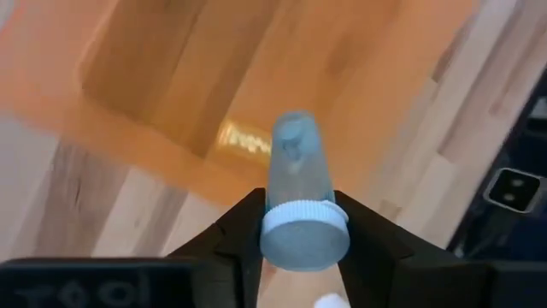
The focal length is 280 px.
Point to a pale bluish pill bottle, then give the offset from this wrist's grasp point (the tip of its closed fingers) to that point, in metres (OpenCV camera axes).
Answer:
(297, 174), offset (-0.003, -0.013, -0.019)

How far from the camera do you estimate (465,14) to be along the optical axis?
264 mm

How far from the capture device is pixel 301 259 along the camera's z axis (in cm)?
8.2

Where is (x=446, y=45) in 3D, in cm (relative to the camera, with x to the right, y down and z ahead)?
(16.6, -10.7, 26.5)

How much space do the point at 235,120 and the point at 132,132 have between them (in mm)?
71

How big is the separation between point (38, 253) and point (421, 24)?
351 mm

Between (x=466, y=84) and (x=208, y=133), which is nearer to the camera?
(x=208, y=133)

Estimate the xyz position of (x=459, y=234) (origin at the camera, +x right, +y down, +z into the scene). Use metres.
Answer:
(0.229, 0.097, 0.341)

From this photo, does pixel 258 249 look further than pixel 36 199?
No

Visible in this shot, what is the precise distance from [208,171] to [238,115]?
0.157 feet

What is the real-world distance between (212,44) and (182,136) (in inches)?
2.64

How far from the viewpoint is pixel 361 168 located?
0.264 metres

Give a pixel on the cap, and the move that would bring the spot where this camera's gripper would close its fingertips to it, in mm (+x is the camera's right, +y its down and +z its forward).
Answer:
[305, 233], offset (-2, 2, -32)

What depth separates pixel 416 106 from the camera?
27.0 cm

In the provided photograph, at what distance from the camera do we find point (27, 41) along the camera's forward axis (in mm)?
156

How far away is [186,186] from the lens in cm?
20.8

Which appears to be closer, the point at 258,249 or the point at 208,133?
the point at 258,249

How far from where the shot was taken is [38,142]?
16.9 centimetres

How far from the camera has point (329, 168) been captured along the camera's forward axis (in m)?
0.250
